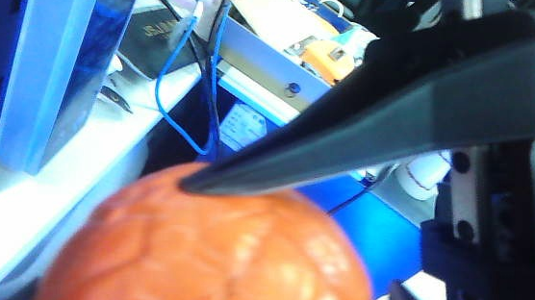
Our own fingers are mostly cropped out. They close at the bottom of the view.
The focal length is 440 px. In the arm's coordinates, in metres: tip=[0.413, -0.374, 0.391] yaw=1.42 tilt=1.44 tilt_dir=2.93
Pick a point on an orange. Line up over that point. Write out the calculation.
Orange: pixel (200, 259)
Going straight down, the gripper lands at: (218, 285)
Offset right in the picture ≈ -0.011 m
Offset up in the picture ≈ -0.008 m (as if seen from straight overhead; perspective puts the point's pixel above the landing spot)
Picture right, in the arm's axes = (cos(yaw), sin(yaw)) = (cos(1.42), sin(1.42)) = (0.150, 0.989)
Picture up, in the arm's axes = (-sin(yaw), cos(yaw)) = (-0.989, 0.150)
Move = offset right × picture right + offset up × picture up = -0.011 × (0.150, 0.989) + (-0.008) × (-0.989, 0.150) = (0.006, -0.012) m
Target = tip + move = (0.413, -0.374) + (0.006, -0.012) = (0.419, -0.386) m
Length of the move = √(0.006² + (-0.012)²) = 0.013 m
Already lined up (within 0.02 m)? 0.013 < 0.02, so yes
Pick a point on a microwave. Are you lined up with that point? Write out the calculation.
Microwave: pixel (37, 23)
Going straight down, the gripper lands at: (218, 285)
Offset right in the picture ≈ -0.106 m
Offset up in the picture ≈ 0.197 m
Picture right, in the arm's axes = (cos(yaw), sin(yaw)) = (cos(1.42), sin(1.42)) = (0.150, 0.989)
Picture up, in the arm's axes = (-sin(yaw), cos(yaw)) = (-0.989, 0.150)
Move = offset right × picture right + offset up × picture up = -0.106 × (0.150, 0.989) + 0.197 × (-0.989, 0.150) = (-0.211, -0.075) m
Target = tip + move = (0.413, -0.374) + (-0.211, -0.075) = (0.202, -0.449) m
Length of the move = √((-0.211)² + (-0.075)²) = 0.224 m
Lined up (within 0.02 m)? 0.224 ≥ 0.02, so no
